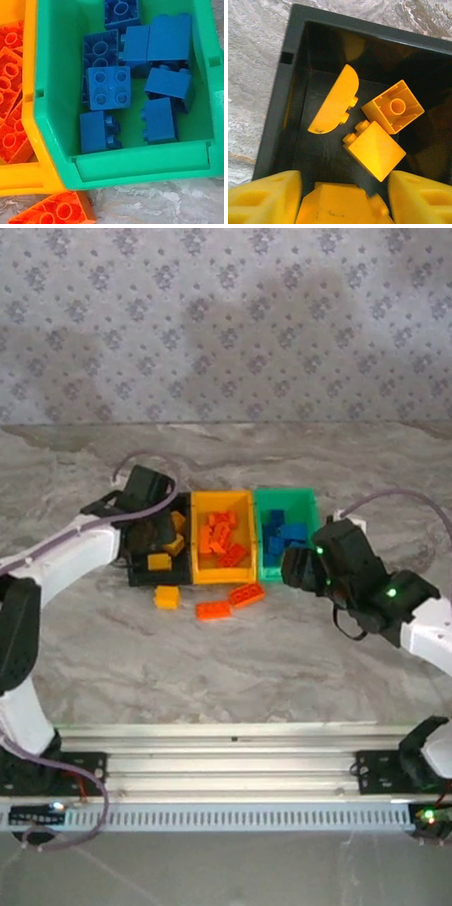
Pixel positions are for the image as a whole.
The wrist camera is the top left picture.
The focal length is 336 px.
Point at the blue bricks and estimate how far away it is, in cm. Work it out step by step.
Location: (111, 87)
Opposite edges: (87, 88), (130, 88)
Span in the image = 130 - 87 = 43 px
Actual span ≈ 3.2 cm
Depth = focal length * actual span / span in the image = 336 * 3.2 / 43 = 25.0 cm
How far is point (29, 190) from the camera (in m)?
0.26
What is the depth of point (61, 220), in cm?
26.5
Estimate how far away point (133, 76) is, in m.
0.28
